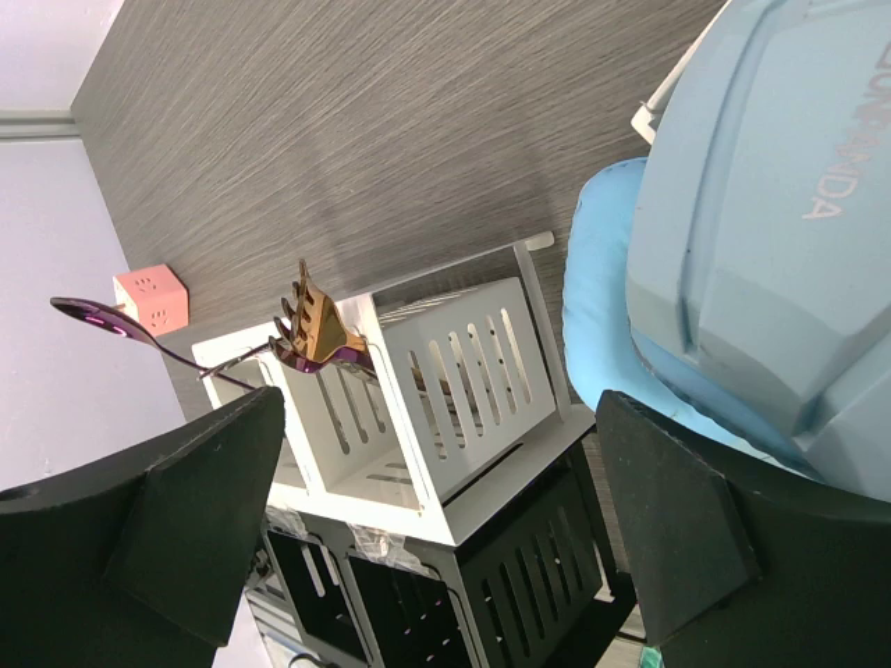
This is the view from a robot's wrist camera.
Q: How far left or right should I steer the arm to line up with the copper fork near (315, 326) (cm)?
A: left: 4.1
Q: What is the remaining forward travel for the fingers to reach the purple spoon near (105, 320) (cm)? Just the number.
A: 11.5
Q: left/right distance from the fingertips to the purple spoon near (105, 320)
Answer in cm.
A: left: 18.8
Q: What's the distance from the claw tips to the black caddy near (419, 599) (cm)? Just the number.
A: 21.3
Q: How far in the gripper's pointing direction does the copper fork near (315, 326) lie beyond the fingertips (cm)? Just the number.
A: 3.5
